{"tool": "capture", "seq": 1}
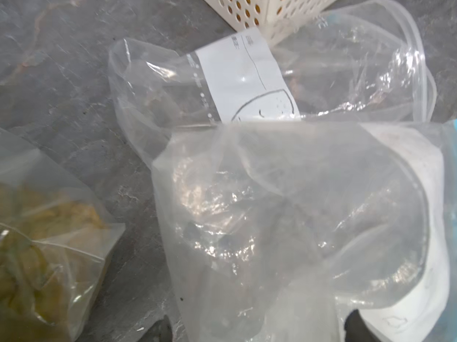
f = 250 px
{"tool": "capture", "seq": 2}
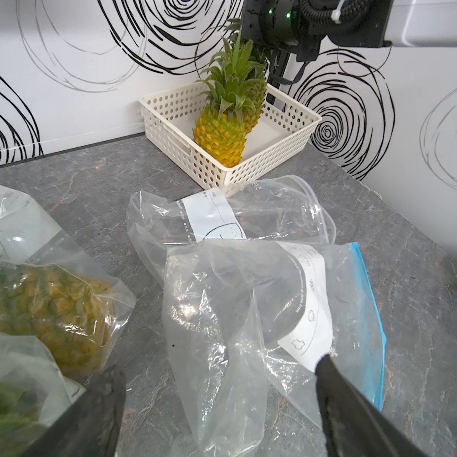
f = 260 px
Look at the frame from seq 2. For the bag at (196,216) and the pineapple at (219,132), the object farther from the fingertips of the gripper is the pineapple.
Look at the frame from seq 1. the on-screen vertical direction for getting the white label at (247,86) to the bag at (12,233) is down
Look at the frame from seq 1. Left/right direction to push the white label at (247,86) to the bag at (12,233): left.
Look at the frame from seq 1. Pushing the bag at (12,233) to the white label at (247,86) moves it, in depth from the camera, farther
